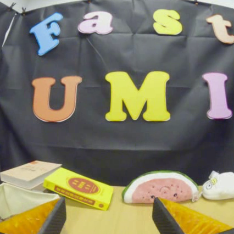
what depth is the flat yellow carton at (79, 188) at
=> 24.2 inches.
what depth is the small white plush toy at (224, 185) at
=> 22.4 inches.
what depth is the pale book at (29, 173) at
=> 25.3 inches.
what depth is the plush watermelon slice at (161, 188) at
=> 24.0 inches.
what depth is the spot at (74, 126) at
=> 39.8 inches.
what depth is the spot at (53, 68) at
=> 41.2 inches.
